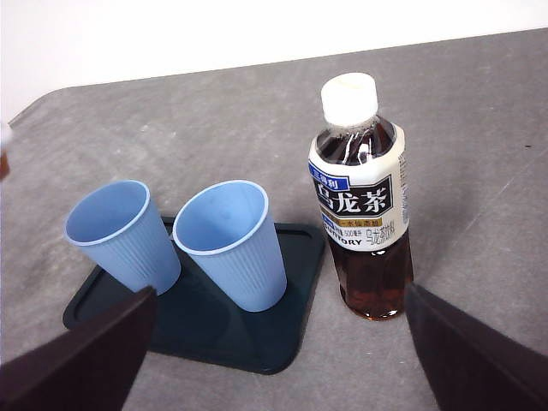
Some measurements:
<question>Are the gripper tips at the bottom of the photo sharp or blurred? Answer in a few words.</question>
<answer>They are blurred</answer>
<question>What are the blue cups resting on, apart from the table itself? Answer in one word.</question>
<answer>Tray</answer>
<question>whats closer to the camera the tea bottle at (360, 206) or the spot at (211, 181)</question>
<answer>the tea bottle at (360, 206)</answer>
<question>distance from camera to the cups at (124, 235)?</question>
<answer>13.4 inches</answer>
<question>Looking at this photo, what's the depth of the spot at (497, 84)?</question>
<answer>20.6 inches</answer>
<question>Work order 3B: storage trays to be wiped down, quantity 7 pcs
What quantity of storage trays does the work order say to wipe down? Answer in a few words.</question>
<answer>7 pcs</answer>
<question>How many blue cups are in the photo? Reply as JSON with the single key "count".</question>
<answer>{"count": 2}</answer>
